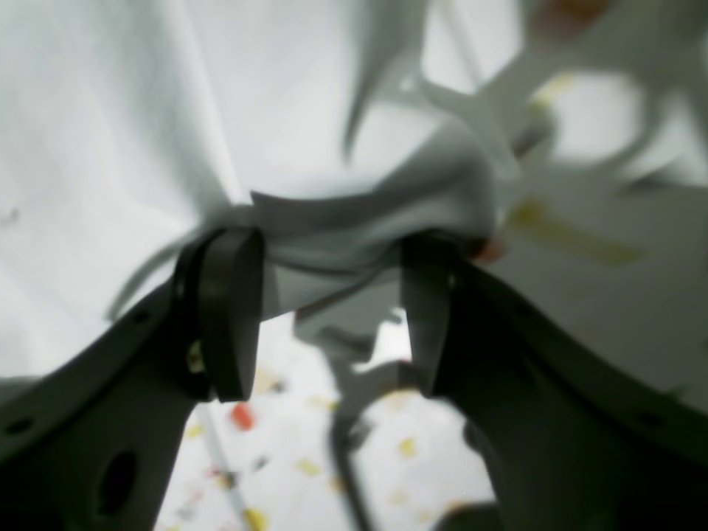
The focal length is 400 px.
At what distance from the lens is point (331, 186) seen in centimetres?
10.4

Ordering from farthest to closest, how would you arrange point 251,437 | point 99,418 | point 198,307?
point 251,437
point 198,307
point 99,418

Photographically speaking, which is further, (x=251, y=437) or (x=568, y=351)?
(x=251, y=437)

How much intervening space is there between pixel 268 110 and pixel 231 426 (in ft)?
0.37

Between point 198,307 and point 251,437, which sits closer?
point 198,307

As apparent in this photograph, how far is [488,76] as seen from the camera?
99mm

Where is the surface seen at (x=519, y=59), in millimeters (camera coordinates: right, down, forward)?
(38, -48, 96)

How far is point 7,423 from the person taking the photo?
2.03 inches

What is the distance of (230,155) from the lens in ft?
0.34

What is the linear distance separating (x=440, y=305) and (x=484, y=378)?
0.02 meters

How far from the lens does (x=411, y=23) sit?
0.324ft

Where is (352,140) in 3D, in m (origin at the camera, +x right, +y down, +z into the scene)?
(-0.001, -0.032, 0.105)

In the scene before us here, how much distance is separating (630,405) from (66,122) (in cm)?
16.6

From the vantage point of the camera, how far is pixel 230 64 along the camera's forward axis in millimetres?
102

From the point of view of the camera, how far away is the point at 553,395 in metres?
0.06

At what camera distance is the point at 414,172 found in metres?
0.10

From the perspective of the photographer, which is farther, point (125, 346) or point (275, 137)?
point (275, 137)

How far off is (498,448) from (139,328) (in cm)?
7.2

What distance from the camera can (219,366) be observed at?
88 mm

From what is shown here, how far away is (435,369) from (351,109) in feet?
0.22

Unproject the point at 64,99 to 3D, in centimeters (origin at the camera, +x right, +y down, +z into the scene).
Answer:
(-9.7, -5.6, 12.9)

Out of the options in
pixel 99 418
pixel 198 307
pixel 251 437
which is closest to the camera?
pixel 99 418

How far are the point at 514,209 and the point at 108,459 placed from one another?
10.2cm
